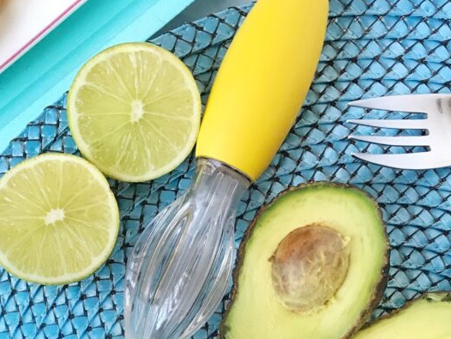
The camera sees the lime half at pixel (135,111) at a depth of 23.2 inches.
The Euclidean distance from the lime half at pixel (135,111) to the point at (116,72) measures 0.7 inches.
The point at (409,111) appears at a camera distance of 23.4 inches.
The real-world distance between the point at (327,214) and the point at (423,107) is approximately 2.9 inches.
